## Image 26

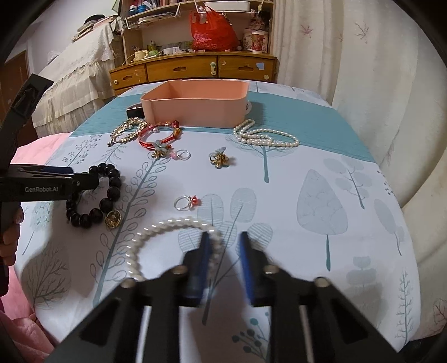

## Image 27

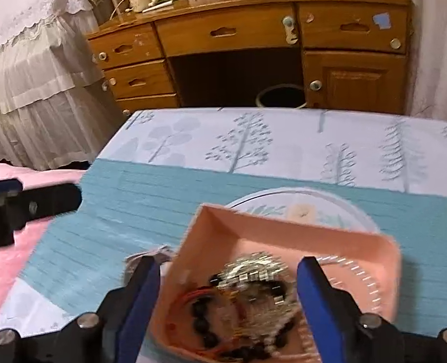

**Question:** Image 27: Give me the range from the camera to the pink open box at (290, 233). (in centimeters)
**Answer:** 24.9

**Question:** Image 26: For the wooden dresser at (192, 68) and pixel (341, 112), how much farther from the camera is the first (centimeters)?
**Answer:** 52.4

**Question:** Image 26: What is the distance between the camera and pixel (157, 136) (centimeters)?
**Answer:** 22.9

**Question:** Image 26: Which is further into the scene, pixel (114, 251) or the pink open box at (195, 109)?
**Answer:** pink open box at (195, 109)

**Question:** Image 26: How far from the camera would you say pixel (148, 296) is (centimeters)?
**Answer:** 6.2

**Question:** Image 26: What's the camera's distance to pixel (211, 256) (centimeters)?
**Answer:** 12.2

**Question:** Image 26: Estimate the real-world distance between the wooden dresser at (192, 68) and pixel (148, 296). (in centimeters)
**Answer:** 114.0

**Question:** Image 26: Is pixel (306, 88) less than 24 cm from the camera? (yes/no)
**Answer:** no

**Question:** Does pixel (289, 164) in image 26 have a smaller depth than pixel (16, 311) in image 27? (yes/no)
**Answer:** yes

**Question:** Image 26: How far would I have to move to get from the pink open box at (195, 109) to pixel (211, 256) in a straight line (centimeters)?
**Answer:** 19.5

